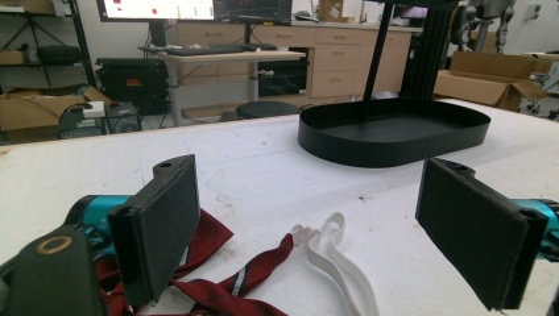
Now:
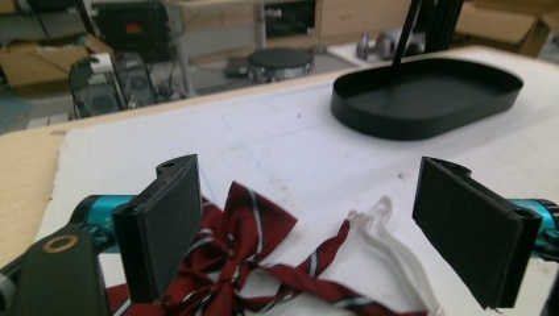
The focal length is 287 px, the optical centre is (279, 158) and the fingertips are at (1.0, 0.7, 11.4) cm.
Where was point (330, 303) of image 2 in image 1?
out of view
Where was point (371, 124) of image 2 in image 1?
[338, 149]
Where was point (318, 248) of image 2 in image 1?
[249, 262]
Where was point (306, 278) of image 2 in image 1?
[226, 296]
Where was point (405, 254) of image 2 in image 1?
[355, 276]
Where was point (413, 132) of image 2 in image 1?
[382, 157]
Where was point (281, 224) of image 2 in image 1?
[212, 237]
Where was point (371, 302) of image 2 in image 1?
out of view
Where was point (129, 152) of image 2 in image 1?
[73, 168]
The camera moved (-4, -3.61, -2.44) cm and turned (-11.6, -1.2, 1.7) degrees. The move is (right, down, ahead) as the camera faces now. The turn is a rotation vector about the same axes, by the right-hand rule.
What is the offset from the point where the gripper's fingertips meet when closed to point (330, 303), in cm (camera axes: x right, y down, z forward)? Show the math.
Same point in image 1: out of view, so can't triangulate
Estimated depth ~ 17.4 cm
Right of the camera = (x - centre x) * depth / focal length = (330 - 279) * 17.4 / 287 = 3.1 cm
Down from the camera = (y - centre y) * depth / focal length = (303 - 158) * 17.4 / 287 = 8.8 cm
From the fingertips = (right, down, depth) - fingertips = (3.1, 8.8, 17.4) - (1.0, 0.7, 11.4) = (2.1, 8.1, 6.0) cm
If I closed now, would that point be between the fingertips? no
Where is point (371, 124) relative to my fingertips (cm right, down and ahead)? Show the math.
Same point in image 1: (338, 149)
Lens distortion: small
Without the rotation = (338, 149) rotated by (11.6, 1.2, -1.7) degrees = (345, 88)
Shift in y = 88 - 124 = -36 px
Pixels from centre = 88 - 158 = -70 px
Depth = (focal length * move down - pixels from centre * move ahead) / shift = (287 * (-3.61) - (-70) * (-2.44)) / (-36) = (-1036.07 - 170.8) / (-36) = -1206.87 / (-36) = 33.5 cm
Right of the camera = (x - centre x) * depth / focal length = (371 - 279) * 33.5 / 287 = 10.7 cm
Down from the camera = (y - centre y) * depth / focal length = (124 - 158) * 33.5 / 287 = -4.0 cm
From the fingertips = (right, down, depth) - fingertips = (10.7, -4.0, 33.5) - (1.0, 0.7, 11.4) = (9.7, -4.7, 22.1) cm
If I closed now, would that point be between the fingertips? no
